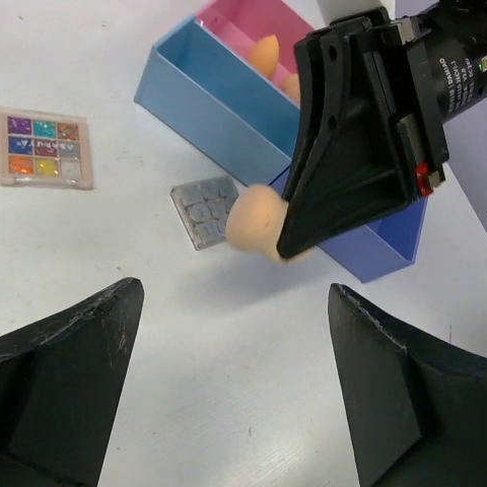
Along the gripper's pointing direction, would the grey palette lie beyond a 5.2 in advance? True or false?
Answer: true
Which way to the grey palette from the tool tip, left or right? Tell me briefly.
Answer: The grey palette? left.
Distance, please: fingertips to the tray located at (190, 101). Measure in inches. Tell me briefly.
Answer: Estimated at 11.2 in.
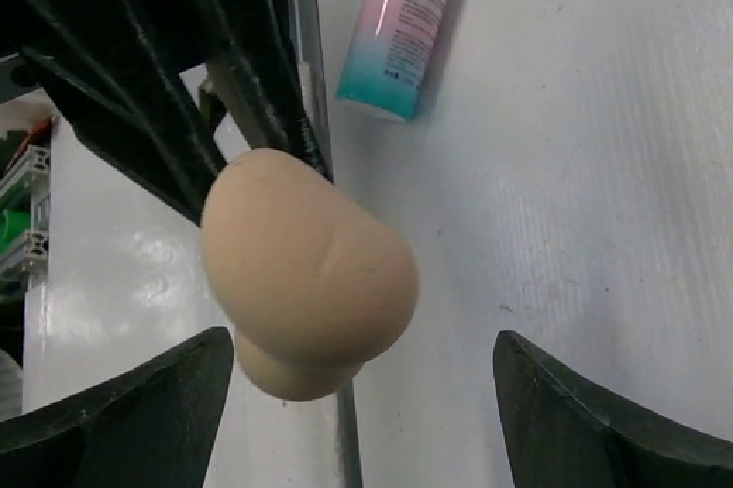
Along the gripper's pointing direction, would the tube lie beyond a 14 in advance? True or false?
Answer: false
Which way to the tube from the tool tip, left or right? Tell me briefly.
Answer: The tube? right.
